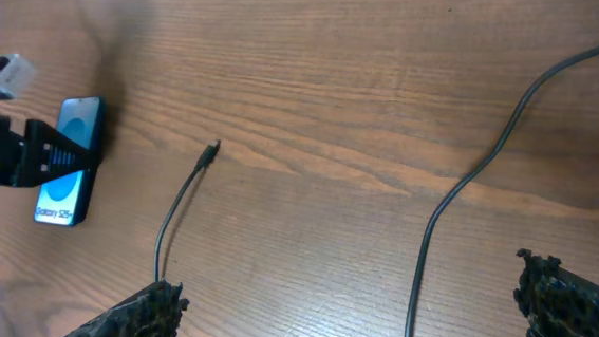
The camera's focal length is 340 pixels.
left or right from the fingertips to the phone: left
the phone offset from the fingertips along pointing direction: 27 cm
